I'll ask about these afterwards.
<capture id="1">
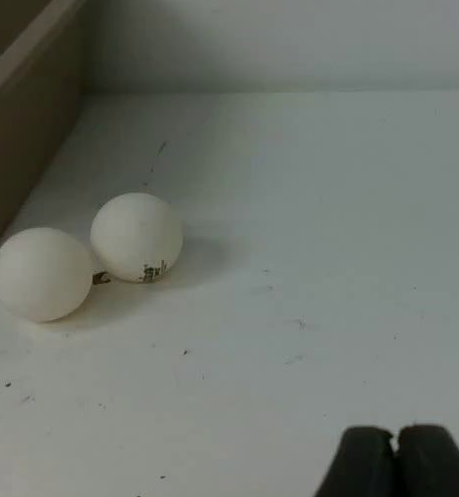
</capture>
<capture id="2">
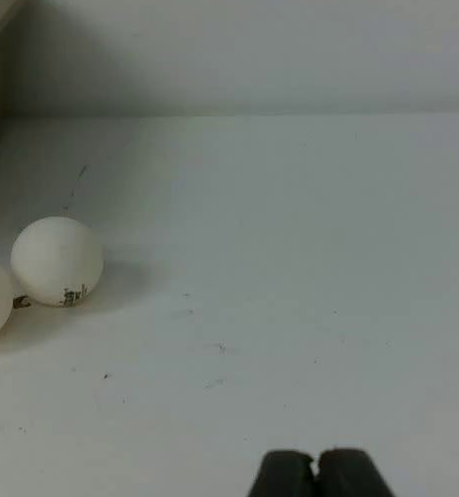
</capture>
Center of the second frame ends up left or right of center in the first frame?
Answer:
Right.
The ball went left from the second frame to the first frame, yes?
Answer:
No.
